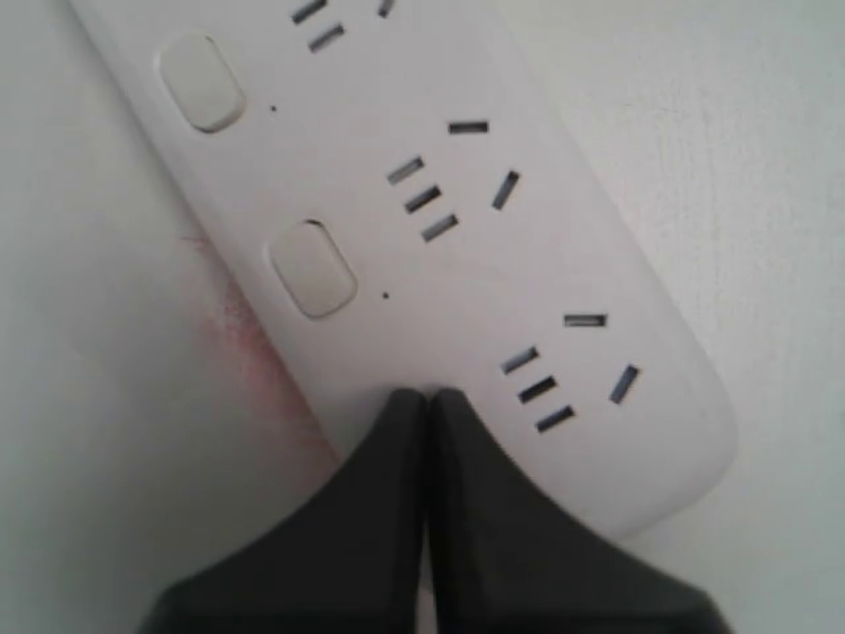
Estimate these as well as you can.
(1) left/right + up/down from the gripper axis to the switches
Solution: Left 2.2 cm, up 3.4 cm.
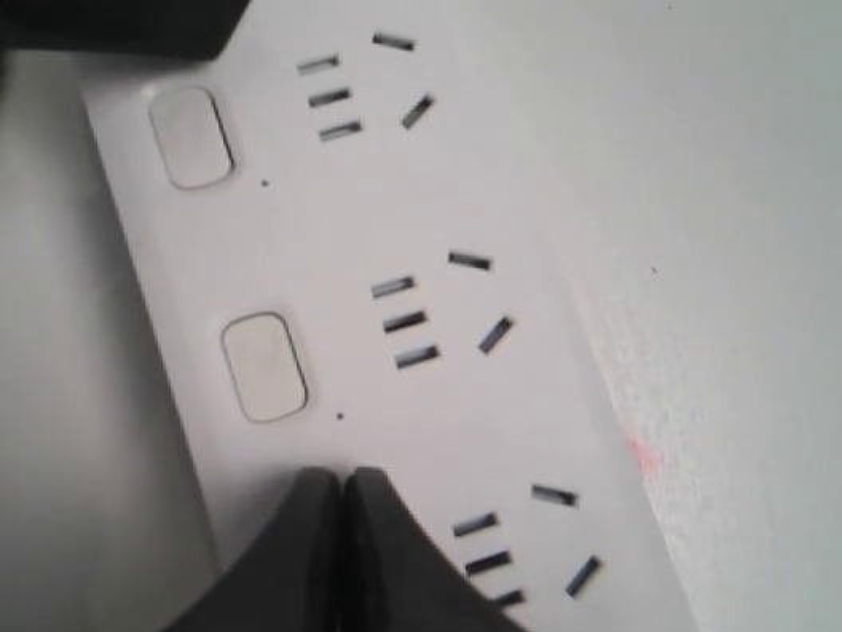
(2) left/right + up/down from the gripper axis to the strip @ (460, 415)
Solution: Right 1.9 cm, up 2.1 cm.
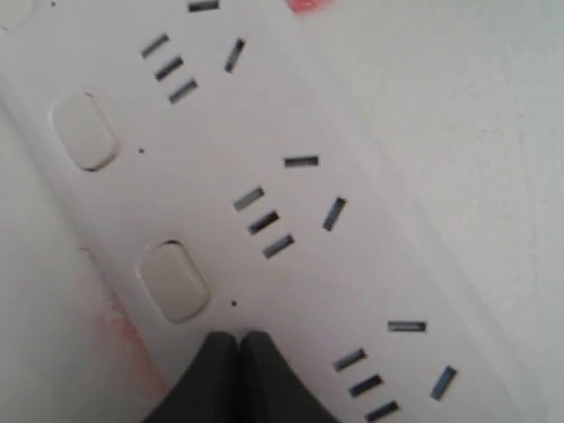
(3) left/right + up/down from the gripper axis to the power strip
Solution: Right 2.4 cm, up 2.5 cm.
